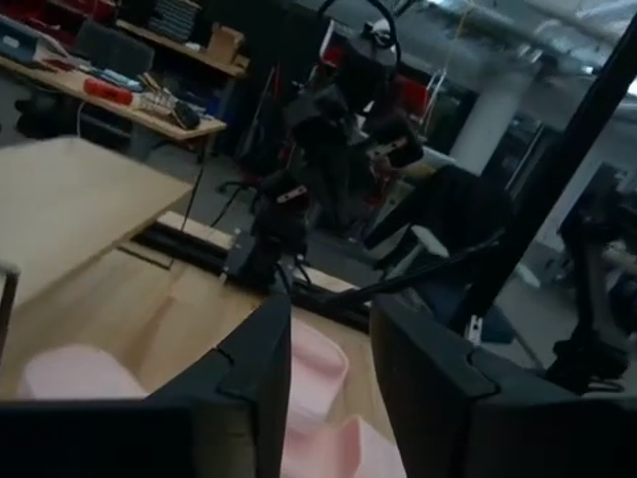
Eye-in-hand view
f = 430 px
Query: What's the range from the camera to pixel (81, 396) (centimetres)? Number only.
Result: 32.4
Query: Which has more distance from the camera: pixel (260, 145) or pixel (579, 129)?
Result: pixel (260, 145)
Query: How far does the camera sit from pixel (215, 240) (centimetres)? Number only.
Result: 83.7
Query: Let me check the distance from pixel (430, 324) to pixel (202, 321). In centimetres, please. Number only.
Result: 54.8
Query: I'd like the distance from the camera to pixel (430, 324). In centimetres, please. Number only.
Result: 8.7
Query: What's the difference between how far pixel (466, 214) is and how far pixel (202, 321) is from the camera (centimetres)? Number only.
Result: 174.0
